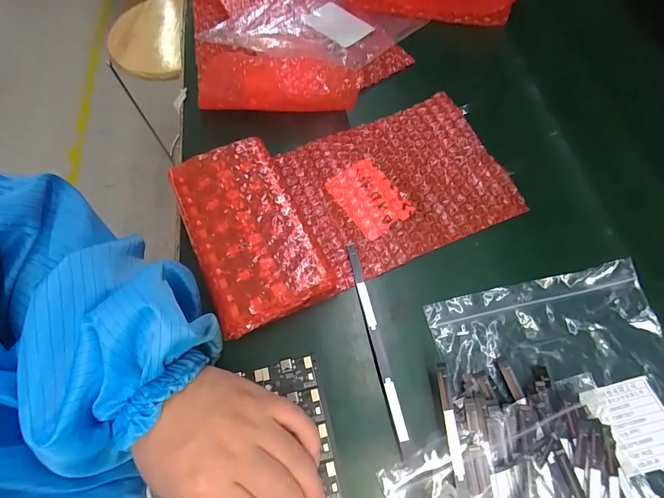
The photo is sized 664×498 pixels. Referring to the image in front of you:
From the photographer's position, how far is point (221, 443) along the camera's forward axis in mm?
196

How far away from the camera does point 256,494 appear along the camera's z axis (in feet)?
0.628

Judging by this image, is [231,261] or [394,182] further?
[394,182]

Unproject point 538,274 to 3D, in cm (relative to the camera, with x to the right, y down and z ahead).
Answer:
(16.0, 2.0, 27.7)

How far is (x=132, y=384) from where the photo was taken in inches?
8.03

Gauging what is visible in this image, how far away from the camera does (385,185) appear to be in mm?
312

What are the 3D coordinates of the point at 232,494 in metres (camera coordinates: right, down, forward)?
(-0.052, 0.129, 0.188)

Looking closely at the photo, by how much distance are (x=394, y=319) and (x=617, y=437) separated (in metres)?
0.157

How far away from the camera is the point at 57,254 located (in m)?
0.212

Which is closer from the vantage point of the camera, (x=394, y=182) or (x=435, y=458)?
(x=435, y=458)

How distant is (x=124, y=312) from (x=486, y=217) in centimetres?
26.9

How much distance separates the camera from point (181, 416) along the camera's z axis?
0.659 feet

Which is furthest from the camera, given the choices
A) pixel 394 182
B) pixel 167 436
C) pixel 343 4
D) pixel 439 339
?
pixel 343 4

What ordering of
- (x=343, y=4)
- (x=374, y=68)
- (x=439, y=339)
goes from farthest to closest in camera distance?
(x=343, y=4)
(x=374, y=68)
(x=439, y=339)

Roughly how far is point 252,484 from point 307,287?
11.8 centimetres

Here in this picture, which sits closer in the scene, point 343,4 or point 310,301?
point 310,301

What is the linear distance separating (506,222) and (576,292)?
0.239 ft

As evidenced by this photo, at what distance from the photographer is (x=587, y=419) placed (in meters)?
0.229

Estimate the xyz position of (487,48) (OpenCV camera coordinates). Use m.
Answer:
(0.170, -0.220, 0.392)

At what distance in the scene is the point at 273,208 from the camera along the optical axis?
0.278m

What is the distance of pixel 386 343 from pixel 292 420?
0.086 meters

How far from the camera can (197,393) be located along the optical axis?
8.36 inches

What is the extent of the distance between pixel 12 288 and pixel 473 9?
47.8 cm
